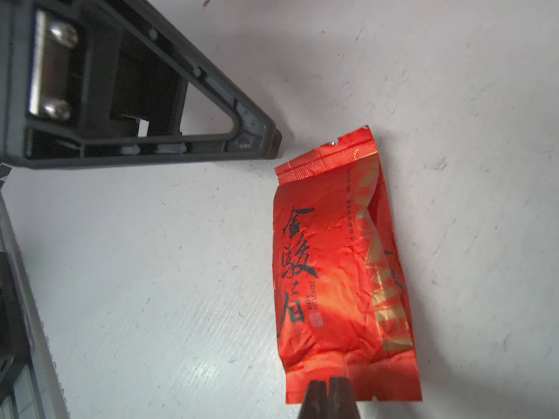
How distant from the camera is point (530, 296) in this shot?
0.08m

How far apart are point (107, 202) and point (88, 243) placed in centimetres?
3.7

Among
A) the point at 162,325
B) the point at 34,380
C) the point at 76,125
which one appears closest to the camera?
the point at 76,125

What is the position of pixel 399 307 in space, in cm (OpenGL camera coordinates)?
(4.3, -3.2, -9.2)

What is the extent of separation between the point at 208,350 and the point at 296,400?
0.07m

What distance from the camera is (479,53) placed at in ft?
0.39

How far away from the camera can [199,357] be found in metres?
0.15

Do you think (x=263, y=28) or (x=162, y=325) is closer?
(x=162, y=325)

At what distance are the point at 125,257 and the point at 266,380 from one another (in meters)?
0.15

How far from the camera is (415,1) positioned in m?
0.15

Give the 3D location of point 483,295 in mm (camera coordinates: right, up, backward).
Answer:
(73, -29, -91)

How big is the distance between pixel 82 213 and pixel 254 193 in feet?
0.68

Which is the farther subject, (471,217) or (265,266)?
(265,266)

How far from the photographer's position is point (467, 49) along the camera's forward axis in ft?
0.40

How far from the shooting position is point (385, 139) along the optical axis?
0.13 m

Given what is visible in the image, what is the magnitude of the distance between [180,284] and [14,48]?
0.400 feet

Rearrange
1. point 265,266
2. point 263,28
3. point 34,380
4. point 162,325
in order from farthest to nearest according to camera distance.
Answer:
point 34,380
point 263,28
point 162,325
point 265,266

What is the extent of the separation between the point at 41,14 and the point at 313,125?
11.1 centimetres

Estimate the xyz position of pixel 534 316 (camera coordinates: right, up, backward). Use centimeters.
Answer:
(8.4, -3.3, -8.1)

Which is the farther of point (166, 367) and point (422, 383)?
point (166, 367)

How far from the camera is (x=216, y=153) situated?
12.7cm

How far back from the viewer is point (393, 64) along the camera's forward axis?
0.14 m

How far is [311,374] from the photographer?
10.0 centimetres
